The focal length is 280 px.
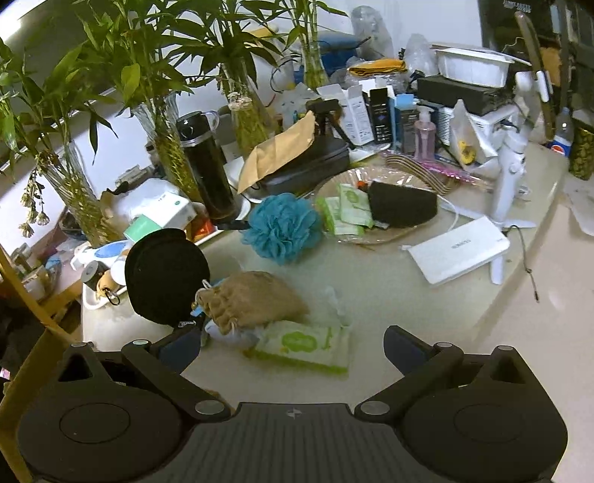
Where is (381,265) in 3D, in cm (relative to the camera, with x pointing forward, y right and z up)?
(42.6, 13.2, -3.6)

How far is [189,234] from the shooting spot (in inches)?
21.51

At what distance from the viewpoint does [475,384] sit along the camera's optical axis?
5.6cm

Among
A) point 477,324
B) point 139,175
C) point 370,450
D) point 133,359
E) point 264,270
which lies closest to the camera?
point 370,450

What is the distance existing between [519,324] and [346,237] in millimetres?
337

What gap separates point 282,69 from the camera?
1.101m

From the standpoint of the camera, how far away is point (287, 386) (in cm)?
30.9

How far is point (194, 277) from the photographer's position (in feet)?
1.274

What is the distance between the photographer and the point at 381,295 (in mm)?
385

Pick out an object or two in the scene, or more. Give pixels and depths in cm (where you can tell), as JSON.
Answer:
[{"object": "coarse burlap drawstring pouch", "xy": [256, 299], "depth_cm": 34.6}, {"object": "frilly teal mesh loofah", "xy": [284, 228]}, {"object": "crinkly green-and-white wipes pack", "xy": [305, 346], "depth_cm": 32.2}]

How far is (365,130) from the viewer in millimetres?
703

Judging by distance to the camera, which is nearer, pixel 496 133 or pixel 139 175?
pixel 496 133

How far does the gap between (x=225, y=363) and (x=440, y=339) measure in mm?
289

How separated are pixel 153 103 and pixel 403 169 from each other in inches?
21.61

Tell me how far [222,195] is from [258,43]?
44.5cm

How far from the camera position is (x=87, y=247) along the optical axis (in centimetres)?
60.3

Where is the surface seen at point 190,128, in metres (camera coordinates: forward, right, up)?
(0.450, -0.189, 0.204)

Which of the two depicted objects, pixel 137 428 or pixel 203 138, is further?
pixel 203 138
